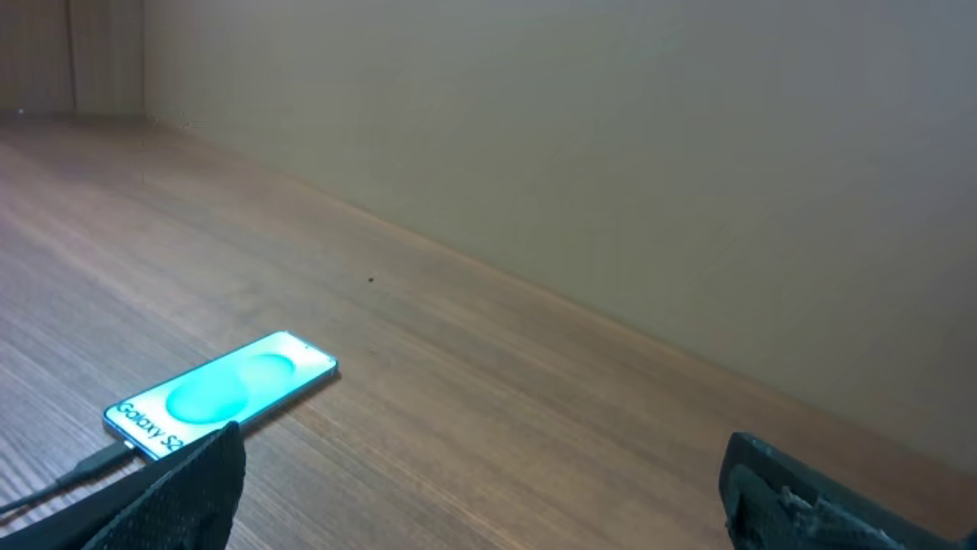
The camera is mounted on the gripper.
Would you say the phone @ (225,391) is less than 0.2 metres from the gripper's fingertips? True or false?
false

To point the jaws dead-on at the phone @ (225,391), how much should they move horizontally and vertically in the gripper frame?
left 0.181 metres; down 0.146 metres

